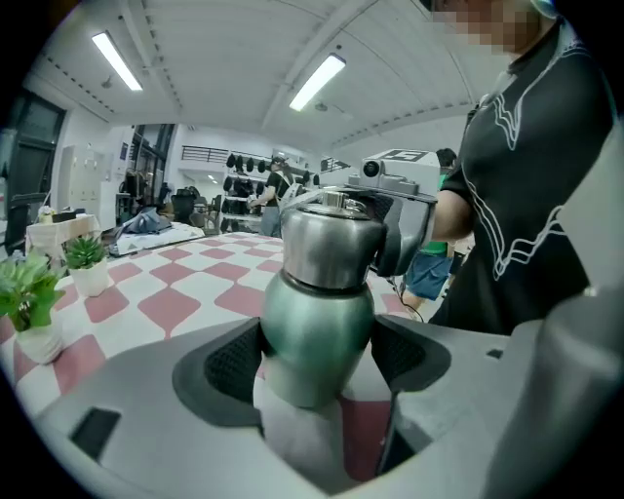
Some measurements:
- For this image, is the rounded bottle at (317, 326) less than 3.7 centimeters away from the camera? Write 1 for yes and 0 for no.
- 0
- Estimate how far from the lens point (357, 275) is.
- Around 8.5 centimeters.
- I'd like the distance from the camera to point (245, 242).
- Around 50.0 centimeters.
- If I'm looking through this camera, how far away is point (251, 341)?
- Around 8.7 centimeters.
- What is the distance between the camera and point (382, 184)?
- Around 14.0 centimeters.
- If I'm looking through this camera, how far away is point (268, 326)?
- Around 8.8 centimeters.
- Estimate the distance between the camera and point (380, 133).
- Around 233.8 centimeters.
